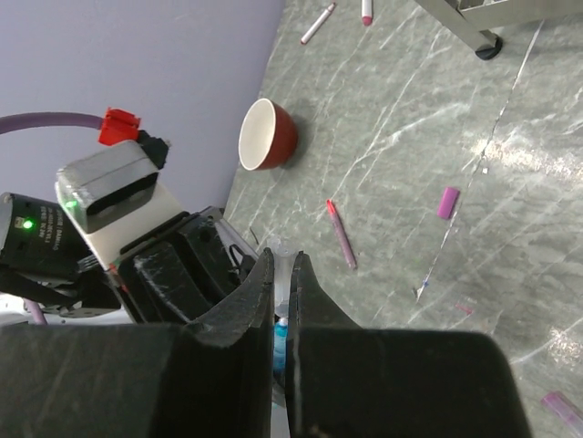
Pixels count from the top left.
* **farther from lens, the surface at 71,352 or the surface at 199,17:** the surface at 199,17
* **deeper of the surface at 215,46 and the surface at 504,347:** the surface at 215,46
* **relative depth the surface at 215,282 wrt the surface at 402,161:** -19.2 cm
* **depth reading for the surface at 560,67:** 29.3 cm
